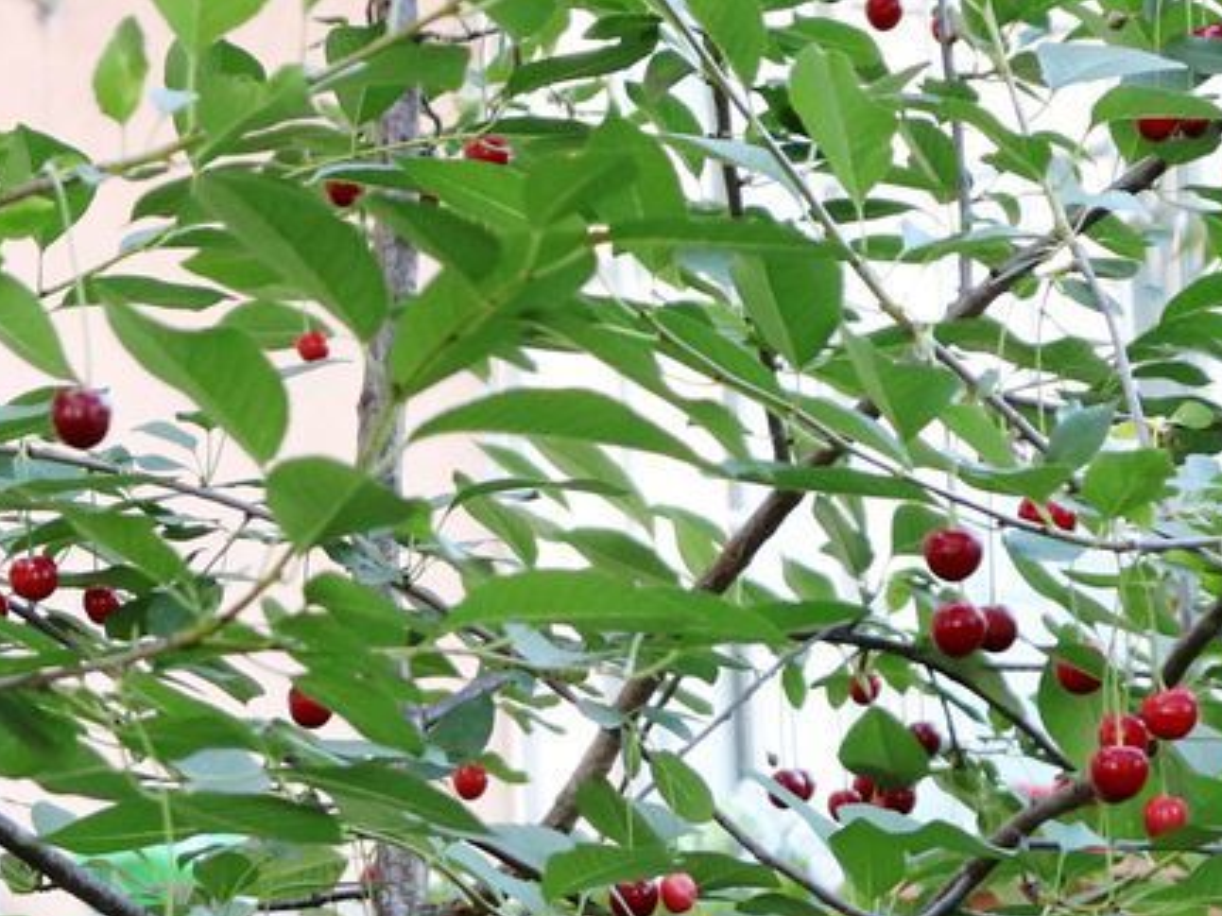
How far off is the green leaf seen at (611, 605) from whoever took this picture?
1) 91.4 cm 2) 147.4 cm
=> 2
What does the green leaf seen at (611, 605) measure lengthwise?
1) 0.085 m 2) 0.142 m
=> 1
